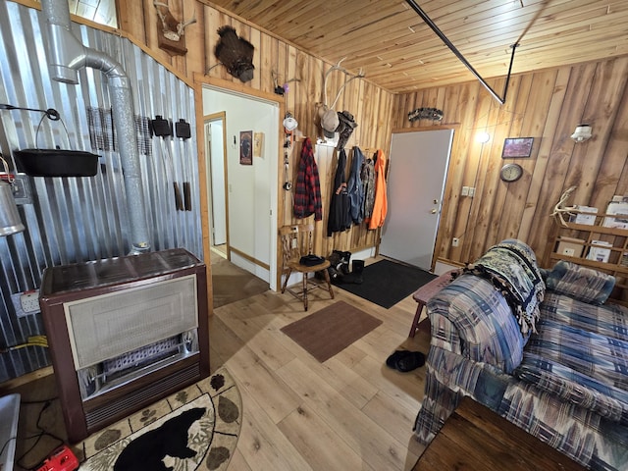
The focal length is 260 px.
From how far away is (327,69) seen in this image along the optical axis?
2949 millimetres

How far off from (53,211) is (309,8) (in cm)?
222

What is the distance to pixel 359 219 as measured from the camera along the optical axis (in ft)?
12.6

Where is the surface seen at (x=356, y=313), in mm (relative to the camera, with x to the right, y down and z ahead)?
(449, 821, 2750)

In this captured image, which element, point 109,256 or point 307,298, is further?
point 307,298

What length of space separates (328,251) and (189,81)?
8.18ft

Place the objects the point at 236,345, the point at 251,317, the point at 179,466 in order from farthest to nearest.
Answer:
the point at 251,317 → the point at 236,345 → the point at 179,466

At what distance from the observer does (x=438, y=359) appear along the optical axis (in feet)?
4.44

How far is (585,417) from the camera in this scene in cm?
103

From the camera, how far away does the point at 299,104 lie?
2.82 m

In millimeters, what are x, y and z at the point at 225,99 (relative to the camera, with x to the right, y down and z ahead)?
(-1183, -1811, 3482)

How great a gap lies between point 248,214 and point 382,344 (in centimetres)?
227

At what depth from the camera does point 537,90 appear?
2.86 meters

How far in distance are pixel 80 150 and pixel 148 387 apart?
151 cm

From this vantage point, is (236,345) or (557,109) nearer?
(236,345)

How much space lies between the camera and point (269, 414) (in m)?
1.58

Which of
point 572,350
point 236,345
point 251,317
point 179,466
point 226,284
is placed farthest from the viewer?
point 226,284

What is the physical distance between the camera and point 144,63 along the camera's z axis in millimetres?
1782

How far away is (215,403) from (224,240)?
3.29 metres

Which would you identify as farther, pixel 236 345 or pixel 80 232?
pixel 236 345

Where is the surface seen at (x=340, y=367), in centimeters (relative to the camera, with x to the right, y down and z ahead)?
(20, 100, 199)

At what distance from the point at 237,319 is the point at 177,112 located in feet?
6.11

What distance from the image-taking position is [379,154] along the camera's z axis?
395 cm
